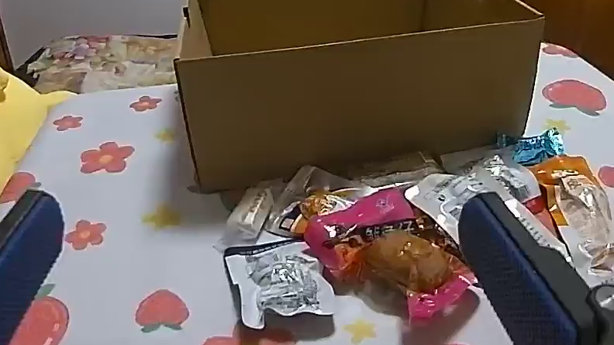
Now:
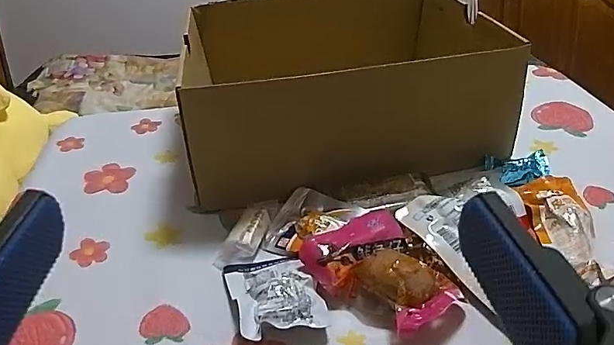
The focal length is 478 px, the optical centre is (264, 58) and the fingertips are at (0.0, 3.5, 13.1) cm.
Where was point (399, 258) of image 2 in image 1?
[410, 240]
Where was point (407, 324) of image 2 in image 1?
[419, 311]
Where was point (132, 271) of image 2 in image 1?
[130, 255]
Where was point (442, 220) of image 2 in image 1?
[454, 200]
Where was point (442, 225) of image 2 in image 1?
[454, 206]
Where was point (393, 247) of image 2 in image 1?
[403, 228]
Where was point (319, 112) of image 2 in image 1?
[324, 84]
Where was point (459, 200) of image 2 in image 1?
[471, 179]
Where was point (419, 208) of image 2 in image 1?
[430, 187]
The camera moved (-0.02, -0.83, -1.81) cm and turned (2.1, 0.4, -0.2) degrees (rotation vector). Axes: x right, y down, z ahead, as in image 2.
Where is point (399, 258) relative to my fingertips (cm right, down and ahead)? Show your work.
Match in image 1: (410, 240)
Lens distortion: too large to triangulate
Depth by eye ≈ 28.5 cm
Right of the camera ≈ 8.9 cm
Down from the camera ≈ 13.1 cm
From the fingertips = (right, down, depth) − fingertips = (8.9, 13.1, 28.5) − (0.0, 3.5, 13.1) = (8.9, 9.6, 15.4) cm
Between the fingers? no
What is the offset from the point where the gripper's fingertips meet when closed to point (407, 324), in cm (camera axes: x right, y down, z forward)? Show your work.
Match in image 1: (419, 311)
Lens distortion: large, but it mostly cancels out here
Corrected for the turn = (419, 311) rotated by (-2.1, -0.4, 0.2) degrees = (418, 334)
Shift in x = 418 − 407 = 11 px
Pixels from centre = 418 − 264 = 154 px
Depth = (focal length × move right − pixels from centre × move ahead) / shift = (478 × (-0.02) − 154 × (-1.81)) / 11 = (-9.56 − (-278.74)) / 11 = 269.18 / 11 = 24.5 cm
Right of the camera ≈ 8.6 cm
Down from the camera ≈ 15.9 cm
From the fingertips = (right, down, depth) − fingertips = (8.6, 15.9, 24.5) − (0.0, 3.5, 13.1) = (8.6, 12.4, 11.4) cm
Between the fingers? no
